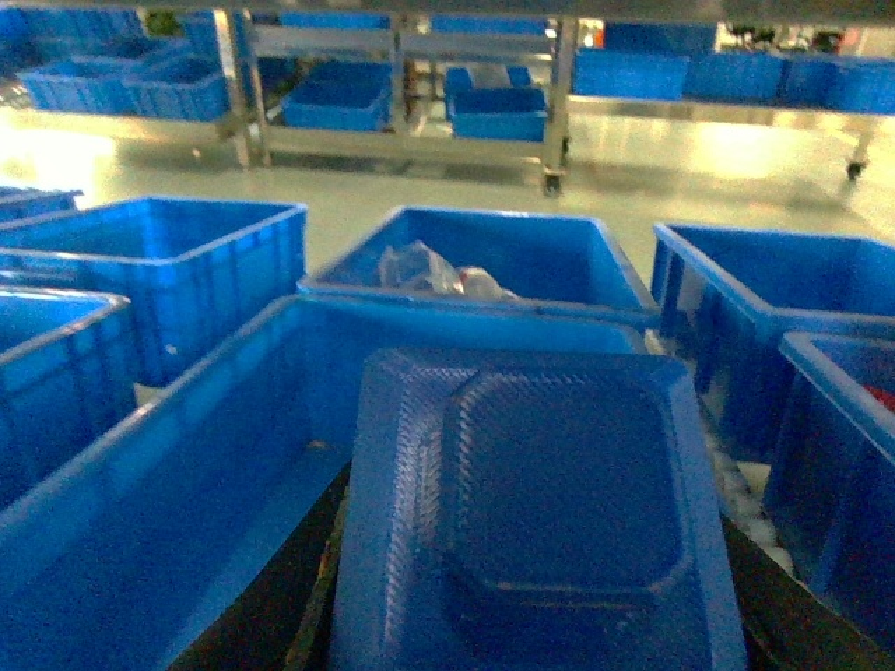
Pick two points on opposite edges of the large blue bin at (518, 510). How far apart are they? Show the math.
Physical size ≈ 4.3 cm
Edges: (348, 510), (715, 510)
Size in the image = 715 - 348 = 367 px
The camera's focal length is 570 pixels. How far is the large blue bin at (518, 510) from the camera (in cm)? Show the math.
Distance from the camera = focal length * physical size / size in the image = 570 * 4.3 / 367 = 6.7 cm
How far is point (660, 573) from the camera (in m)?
0.06
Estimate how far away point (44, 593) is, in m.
0.25
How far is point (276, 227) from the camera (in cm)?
86.6
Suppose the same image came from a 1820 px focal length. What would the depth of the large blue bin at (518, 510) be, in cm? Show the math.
Distance from the camera = focal length * physical size / size in the image = 1820 * 4.3 / 367 = 21.3 cm
